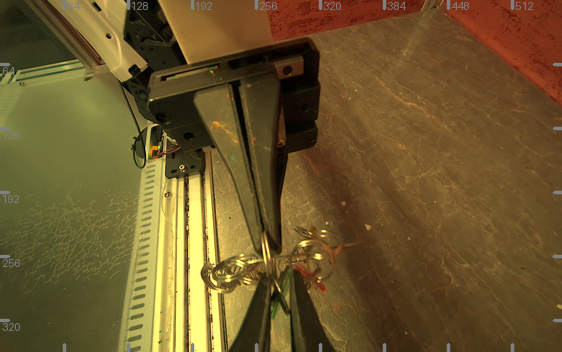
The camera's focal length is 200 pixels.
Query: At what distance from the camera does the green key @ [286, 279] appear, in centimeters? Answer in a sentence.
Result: It's about 9.0 cm away.
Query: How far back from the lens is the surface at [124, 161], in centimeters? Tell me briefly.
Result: About 39.1 cm.
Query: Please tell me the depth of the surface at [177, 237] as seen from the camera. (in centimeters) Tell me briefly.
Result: Roughly 31.8 cm from the viewpoint.
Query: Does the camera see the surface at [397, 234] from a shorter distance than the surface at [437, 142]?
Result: yes
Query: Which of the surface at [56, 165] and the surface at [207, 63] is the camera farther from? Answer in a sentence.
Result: The surface at [56, 165] is deeper.
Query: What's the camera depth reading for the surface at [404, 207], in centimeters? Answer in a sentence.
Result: It's 32.0 cm away.
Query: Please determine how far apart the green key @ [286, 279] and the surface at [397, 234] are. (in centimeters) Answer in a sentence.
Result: It's about 28.1 cm.
